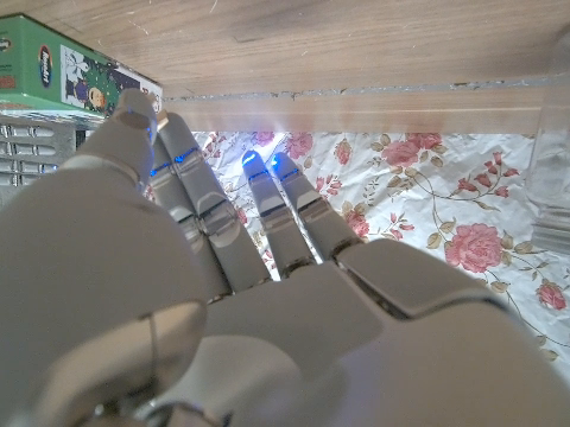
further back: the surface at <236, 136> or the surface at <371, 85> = the surface at <236, 136>
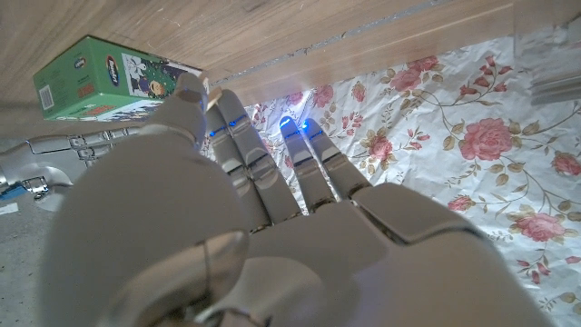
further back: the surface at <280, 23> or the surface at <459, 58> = the surface at <459, 58>
